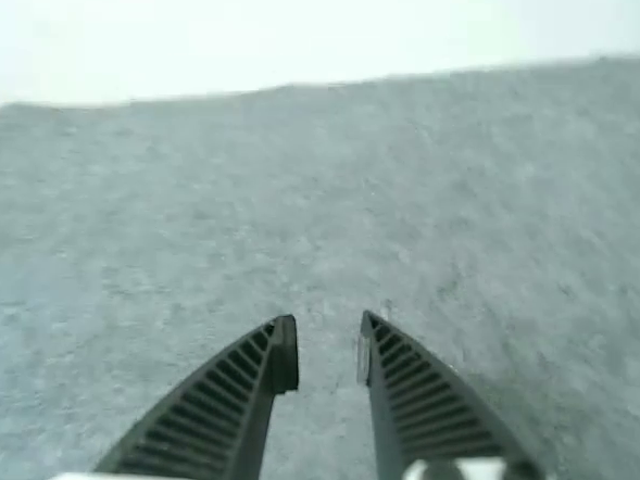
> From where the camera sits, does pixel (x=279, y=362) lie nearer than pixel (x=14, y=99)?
Yes.
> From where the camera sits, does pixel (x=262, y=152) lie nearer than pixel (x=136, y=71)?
Yes.
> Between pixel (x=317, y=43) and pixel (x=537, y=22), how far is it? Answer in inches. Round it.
7
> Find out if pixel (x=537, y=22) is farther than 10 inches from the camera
Yes.
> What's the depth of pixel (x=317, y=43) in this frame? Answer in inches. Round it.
16
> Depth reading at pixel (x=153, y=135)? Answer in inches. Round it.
16
